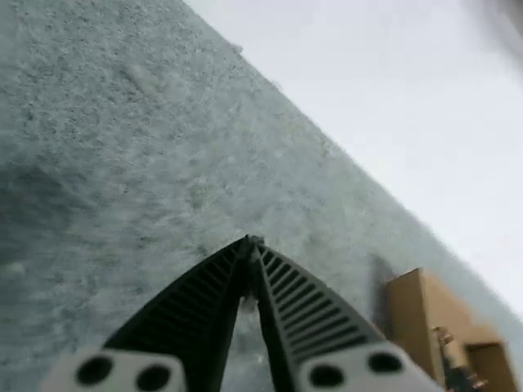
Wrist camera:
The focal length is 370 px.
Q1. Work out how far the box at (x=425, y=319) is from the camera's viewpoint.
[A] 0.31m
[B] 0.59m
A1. A

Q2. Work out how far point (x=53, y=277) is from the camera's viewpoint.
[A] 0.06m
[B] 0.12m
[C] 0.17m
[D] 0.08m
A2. C

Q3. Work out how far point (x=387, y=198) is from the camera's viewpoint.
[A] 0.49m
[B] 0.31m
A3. A

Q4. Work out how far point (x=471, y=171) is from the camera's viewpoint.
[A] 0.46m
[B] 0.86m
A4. A

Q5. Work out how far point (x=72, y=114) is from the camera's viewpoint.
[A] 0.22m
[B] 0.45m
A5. A

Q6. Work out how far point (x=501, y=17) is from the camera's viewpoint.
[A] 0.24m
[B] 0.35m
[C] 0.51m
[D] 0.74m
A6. B

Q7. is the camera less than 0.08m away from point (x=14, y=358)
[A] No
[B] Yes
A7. A

